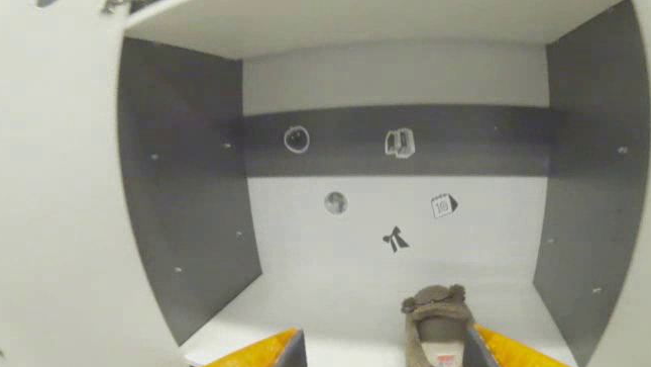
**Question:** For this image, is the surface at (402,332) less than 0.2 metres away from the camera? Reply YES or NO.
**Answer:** NO

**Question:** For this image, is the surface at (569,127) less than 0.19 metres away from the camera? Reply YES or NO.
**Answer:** NO

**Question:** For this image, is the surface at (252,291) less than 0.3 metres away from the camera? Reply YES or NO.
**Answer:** NO

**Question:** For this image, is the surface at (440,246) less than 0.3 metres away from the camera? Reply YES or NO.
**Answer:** NO

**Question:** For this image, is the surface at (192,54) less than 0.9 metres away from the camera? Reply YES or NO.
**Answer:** YES

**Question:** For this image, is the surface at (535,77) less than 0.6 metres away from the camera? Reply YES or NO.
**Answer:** YES

